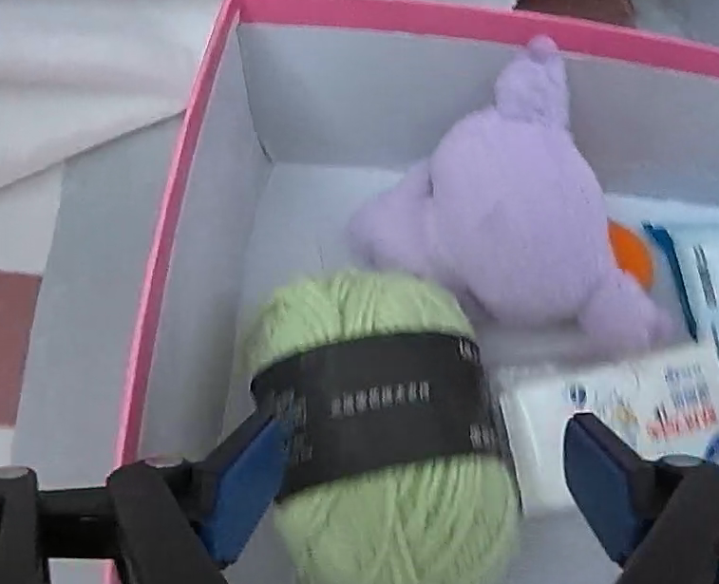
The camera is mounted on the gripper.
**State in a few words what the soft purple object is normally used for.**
Playing or cuddling

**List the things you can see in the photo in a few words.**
Yarn, purple plush toy, white packets, orange object, pink-rimmed box, gripper

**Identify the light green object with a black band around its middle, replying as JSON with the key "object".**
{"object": "ball of yarn"}

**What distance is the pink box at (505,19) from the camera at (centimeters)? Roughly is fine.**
21

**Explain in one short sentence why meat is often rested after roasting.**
Resting helps the meat hold on to its juices when it is cut.

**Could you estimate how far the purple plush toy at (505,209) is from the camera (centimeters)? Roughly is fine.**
23

